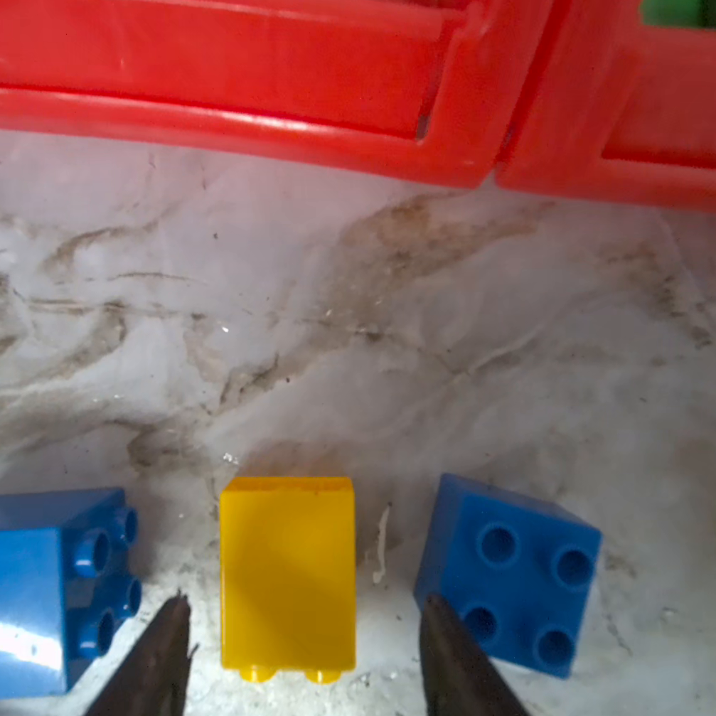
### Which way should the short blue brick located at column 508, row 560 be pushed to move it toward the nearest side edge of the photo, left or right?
right

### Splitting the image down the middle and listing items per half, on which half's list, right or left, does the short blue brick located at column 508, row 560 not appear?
left

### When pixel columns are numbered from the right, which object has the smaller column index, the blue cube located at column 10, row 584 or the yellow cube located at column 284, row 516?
the yellow cube

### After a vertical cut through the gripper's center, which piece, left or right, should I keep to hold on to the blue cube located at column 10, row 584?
left

